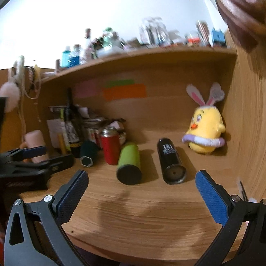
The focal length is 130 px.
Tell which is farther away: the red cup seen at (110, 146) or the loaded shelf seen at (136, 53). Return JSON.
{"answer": "red cup"}
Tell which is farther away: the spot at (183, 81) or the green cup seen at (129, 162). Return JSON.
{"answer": "spot at (183, 81)"}
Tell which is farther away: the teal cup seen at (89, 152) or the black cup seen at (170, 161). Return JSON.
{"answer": "teal cup"}
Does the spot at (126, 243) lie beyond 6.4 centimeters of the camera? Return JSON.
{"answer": true}
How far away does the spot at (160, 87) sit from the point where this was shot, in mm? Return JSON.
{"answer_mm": 513}
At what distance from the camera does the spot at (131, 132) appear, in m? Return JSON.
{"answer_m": 0.614}
